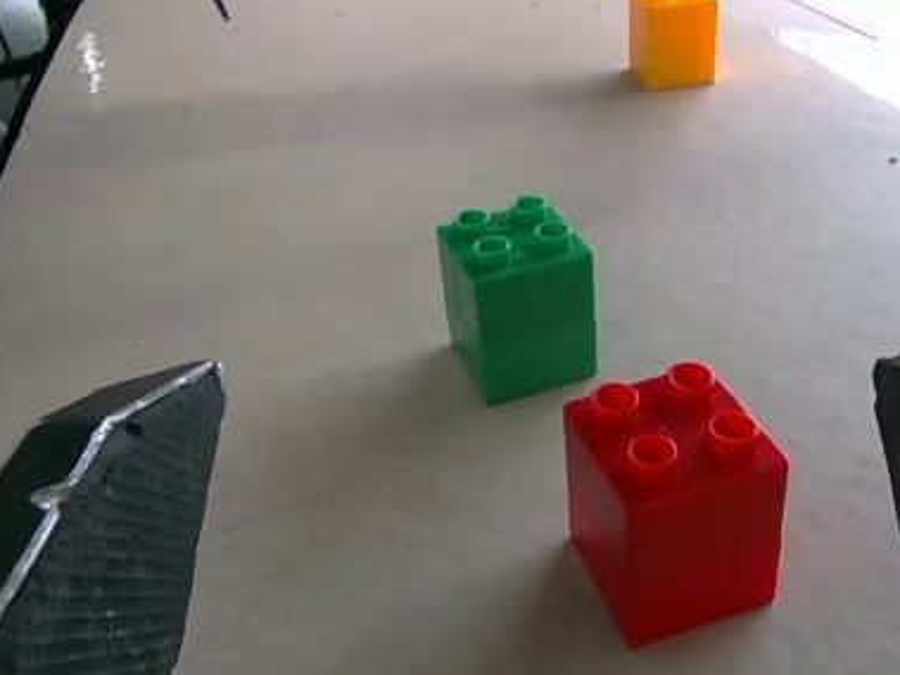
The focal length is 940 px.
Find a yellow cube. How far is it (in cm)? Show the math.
Location: (673, 29)
Edge pixels: (630, 29), (718, 29)
Size in pixels = 718 - 630 = 88 px
Physical size ≈ 3.5 cm
Depth = focal length · physical size / size in pixels = 940 · 3.5 / 88 = 37.4 cm
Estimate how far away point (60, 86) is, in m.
0.48
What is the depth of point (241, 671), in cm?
17.7
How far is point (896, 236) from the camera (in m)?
0.28
